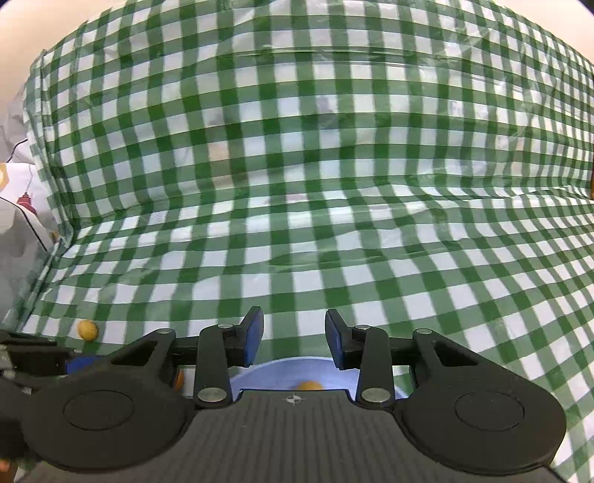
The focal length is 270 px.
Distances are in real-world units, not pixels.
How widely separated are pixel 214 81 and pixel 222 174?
0.514 ft

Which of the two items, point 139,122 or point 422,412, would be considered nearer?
point 422,412

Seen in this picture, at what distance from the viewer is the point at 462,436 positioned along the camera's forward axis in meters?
0.04

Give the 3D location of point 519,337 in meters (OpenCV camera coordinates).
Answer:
(0.265, 0.104, 0.233)

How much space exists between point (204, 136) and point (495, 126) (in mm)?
545

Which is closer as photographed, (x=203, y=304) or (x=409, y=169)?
(x=203, y=304)

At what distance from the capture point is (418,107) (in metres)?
0.40

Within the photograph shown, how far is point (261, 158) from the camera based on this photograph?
1.426 feet

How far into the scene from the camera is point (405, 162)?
45.4 centimetres

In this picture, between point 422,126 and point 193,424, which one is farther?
point 422,126

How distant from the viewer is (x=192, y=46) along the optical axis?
332mm

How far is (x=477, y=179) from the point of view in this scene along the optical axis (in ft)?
1.49

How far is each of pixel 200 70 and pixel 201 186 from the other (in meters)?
0.20

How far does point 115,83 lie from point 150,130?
0.391 feet

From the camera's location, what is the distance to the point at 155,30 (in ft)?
1.01

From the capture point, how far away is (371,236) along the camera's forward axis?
37.0 centimetres

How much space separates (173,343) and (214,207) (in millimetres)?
389

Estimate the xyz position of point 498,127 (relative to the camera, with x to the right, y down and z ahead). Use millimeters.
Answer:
(406, -239, 401)

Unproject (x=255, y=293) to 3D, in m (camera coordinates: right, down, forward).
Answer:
(-0.044, 0.052, 0.316)

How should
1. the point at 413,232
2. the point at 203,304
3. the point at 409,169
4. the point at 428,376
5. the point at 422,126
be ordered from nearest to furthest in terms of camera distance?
the point at 428,376, the point at 203,304, the point at 413,232, the point at 422,126, the point at 409,169

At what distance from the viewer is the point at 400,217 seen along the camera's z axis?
390 millimetres

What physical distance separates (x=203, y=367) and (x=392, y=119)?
461 mm

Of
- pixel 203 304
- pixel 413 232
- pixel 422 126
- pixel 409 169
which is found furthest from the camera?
pixel 409 169
